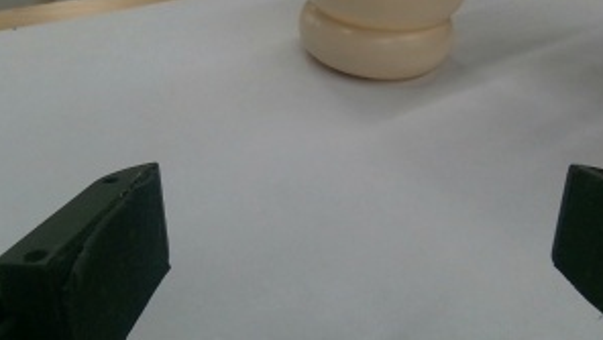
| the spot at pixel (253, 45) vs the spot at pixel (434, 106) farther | the spot at pixel (253, 45) |
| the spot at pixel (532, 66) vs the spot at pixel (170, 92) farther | the spot at pixel (532, 66) |
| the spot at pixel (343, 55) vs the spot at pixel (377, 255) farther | the spot at pixel (343, 55) |
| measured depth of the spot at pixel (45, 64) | 11 inches |
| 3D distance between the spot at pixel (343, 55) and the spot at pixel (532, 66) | 6 inches |
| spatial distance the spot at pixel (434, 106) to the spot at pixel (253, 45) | 5 inches |
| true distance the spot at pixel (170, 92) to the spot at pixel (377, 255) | 6 inches |
